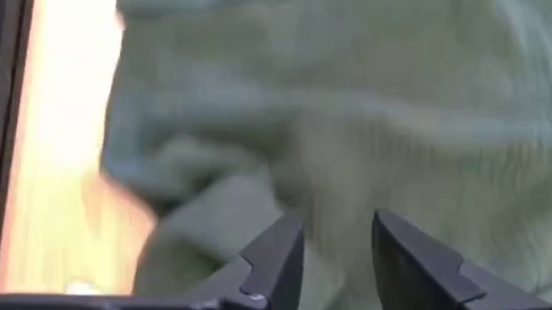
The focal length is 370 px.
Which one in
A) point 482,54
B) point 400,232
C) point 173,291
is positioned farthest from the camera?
point 482,54

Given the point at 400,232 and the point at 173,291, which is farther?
the point at 173,291

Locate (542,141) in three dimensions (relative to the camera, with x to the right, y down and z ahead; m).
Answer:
(0.176, -0.009, 0.232)

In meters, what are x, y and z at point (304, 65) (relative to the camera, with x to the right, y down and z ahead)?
(0.018, -0.056, 0.229)

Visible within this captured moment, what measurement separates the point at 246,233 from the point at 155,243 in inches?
1.96

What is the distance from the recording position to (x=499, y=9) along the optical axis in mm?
251

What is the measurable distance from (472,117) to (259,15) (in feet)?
0.50

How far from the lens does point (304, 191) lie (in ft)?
0.70

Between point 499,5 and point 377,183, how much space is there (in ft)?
0.53

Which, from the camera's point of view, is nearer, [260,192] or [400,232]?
[400,232]

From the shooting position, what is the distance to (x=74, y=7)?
0.777 feet

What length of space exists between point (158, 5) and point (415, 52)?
166 mm

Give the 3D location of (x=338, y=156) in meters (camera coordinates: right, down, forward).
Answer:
(0.039, 0.001, 0.222)

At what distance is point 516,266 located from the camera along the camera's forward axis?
0.21m

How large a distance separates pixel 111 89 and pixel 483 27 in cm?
24.8

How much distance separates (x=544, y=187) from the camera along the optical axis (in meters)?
0.23

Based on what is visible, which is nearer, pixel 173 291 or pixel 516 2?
pixel 173 291

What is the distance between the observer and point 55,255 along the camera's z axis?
20.5cm

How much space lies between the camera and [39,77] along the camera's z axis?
22.6 centimetres

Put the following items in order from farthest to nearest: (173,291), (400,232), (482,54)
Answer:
(482,54) → (173,291) → (400,232)

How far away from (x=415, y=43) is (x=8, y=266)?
274 mm

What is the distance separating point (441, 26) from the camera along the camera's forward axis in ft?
0.80

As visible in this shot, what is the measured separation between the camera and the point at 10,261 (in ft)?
0.66
